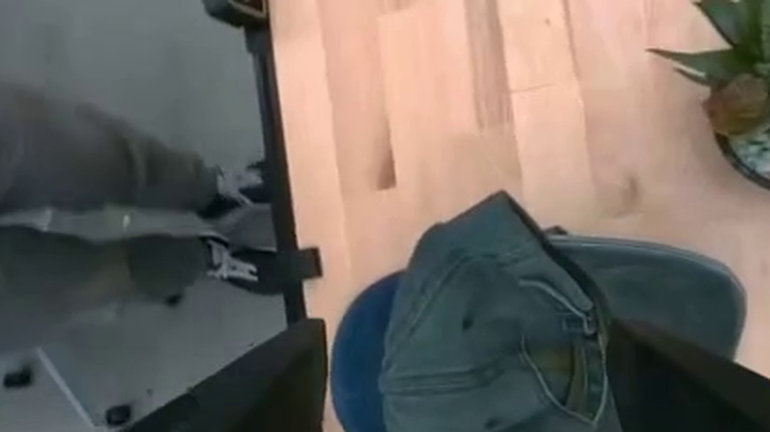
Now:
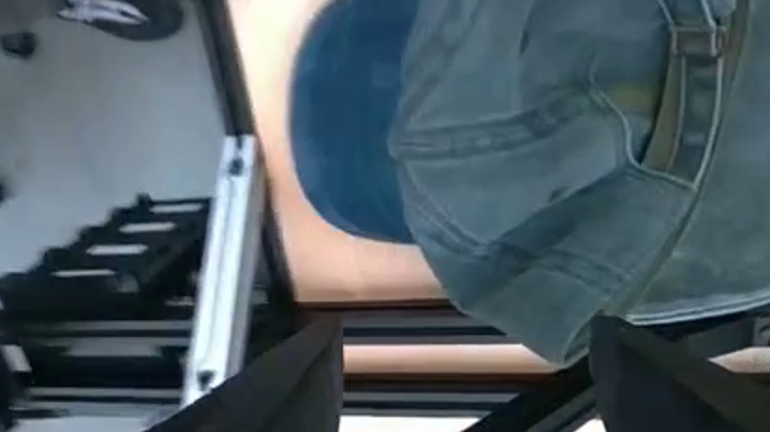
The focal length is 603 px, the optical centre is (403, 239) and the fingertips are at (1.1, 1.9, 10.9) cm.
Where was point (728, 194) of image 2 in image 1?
[625, 431]
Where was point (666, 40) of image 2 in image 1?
[560, 324]
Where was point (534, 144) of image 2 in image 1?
[476, 389]
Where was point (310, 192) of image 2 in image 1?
[342, 419]
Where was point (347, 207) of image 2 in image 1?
[365, 430]
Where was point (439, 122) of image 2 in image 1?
[409, 372]
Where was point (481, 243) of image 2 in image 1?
out of view
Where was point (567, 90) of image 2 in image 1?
[506, 353]
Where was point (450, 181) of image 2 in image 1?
[417, 411]
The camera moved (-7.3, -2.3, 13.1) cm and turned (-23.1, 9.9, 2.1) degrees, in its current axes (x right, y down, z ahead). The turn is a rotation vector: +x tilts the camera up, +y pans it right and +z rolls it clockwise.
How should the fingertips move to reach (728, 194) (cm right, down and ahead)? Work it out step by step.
In image 1: (625, 431)
Lens distortion: small
Corrected for the turn = (625, 431) rotated by (23.1, -9.9, -2.1) degrees = (507, 173)
Parallax in x = 507 - 728 = -221 px
Pixels from centre = 507 - 403 = 104 px
Depth = (focal length × move right - pixels from centre × move ahead) / parallax = (603 × (-7.3) - 104 × 13.1) / (-221) = (-4401.9 - 1362.4) / (-221) = -5764.3 / (-221) = 26.1 cm
Right of the camera = (x - centre x) × depth / focal length = (728 - 403) × 26.1 / 603 = 14.1 cm
Down from the camera = (y - centre y) × depth / focal length = (194 - 239) × 26.1 / 603 = -1.9 cm
Offset = (right, down, depth) - fingertips = (14.1, -1.9, 26.1) - (1.1, 1.9, 10.9) = (13.0, -3.8, 15.2) cm
Between the fingers? no
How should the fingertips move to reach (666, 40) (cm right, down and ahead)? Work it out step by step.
In image 1: (560, 324)
Lens distortion: small
Corrected for the turn = (560, 324) rotated by (23.1, -9.9, -2.1) degrees = (452, 73)
Parallax in x = 452 - 666 = -214 px
Pixels from centre = 452 - 403 = 49 px
Depth = (focal length × move right - pixels from centre × move ahead) / parallax = (603 × (-7.3) - 49 × 13.1) / (-214) = (-4401.9 - 641.9) / (-214) = -5043.8 / (-214) = 23.6 cm
Right of the camera ≈ 10.4 cm
Down from the camera ≈ -7.9 cm
Offset = (right, down, depth) - fingertips = (10.4, -7.9, 23.6) - (1.1, 1.9, 10.9) = (9.3, -9.8, 12.7) cm
Between the fingers? no
